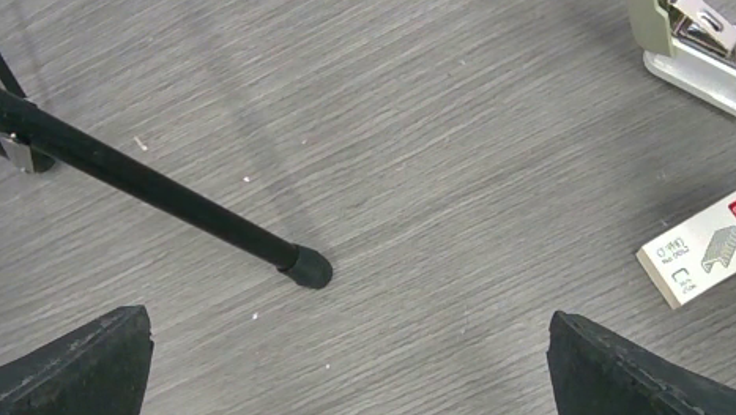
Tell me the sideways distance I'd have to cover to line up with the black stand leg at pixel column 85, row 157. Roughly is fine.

That's 9 cm to the left.

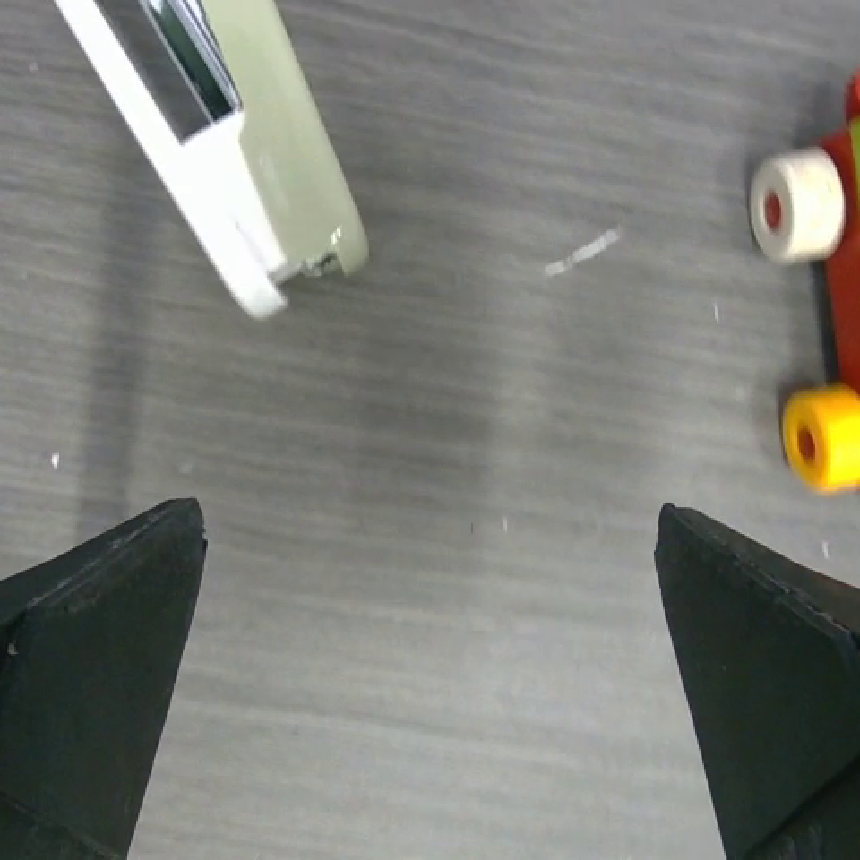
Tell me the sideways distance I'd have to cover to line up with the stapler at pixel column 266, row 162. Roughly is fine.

That's 4 cm to the left.

